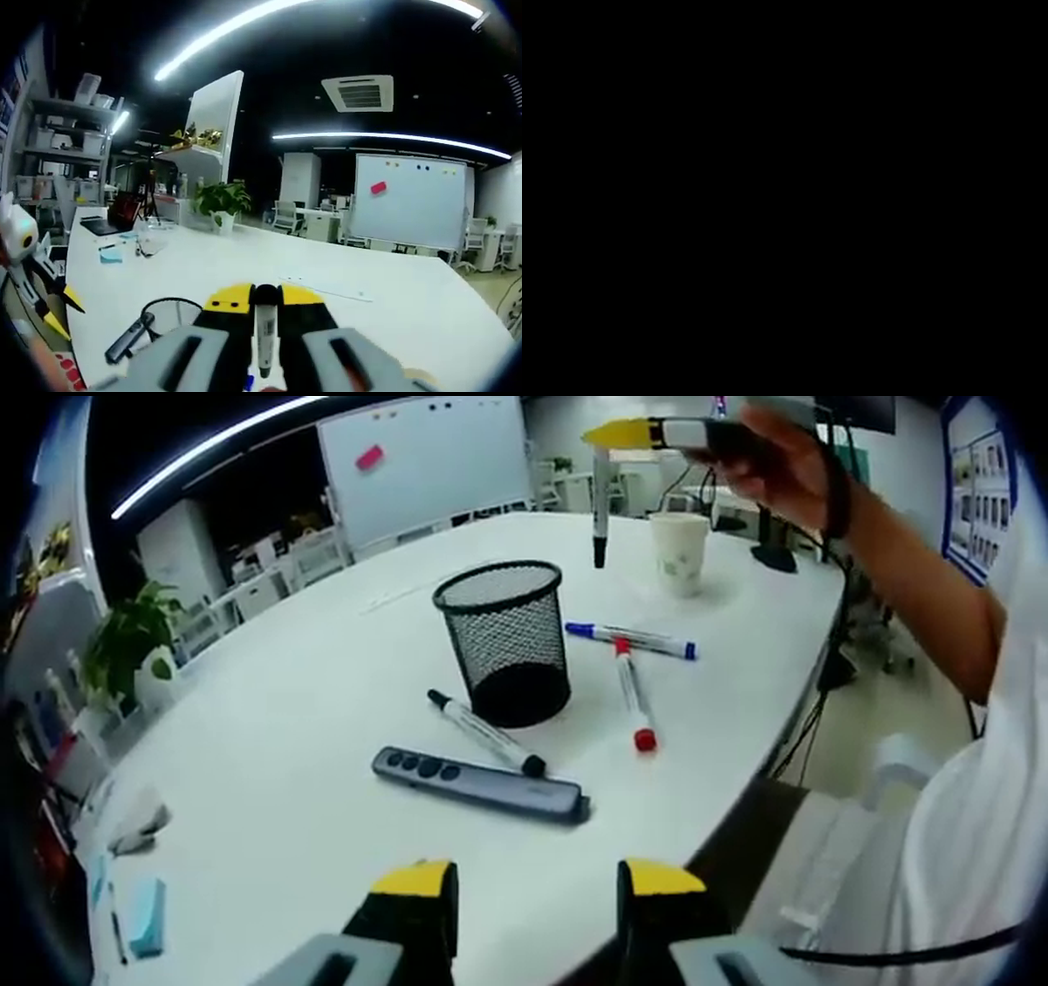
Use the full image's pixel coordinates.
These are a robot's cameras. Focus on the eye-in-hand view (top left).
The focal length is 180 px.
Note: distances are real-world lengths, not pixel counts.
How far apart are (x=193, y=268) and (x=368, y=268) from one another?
26.01 inches

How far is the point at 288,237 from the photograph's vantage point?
1.143 metres

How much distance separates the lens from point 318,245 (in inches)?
37.82

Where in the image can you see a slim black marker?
(264, 336)

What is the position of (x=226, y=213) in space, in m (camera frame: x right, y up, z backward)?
(-0.196, -0.099, -1.036)

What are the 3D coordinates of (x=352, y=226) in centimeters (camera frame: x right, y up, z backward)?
(63.2, -21.3, -115.7)

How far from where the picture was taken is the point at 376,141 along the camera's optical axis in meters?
3.983

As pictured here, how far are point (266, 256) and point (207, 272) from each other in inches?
11.68

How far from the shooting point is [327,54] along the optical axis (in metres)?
1.570

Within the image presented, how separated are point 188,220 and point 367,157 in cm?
130.3

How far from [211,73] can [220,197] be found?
230.0cm

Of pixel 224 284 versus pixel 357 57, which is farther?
pixel 357 57

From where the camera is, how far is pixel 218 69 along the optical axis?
2.163 m

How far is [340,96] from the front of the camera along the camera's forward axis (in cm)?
213.9

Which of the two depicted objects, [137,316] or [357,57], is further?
[357,57]

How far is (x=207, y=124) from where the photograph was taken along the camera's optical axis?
1.521 m

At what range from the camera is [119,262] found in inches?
16.91

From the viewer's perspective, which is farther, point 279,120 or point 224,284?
point 279,120
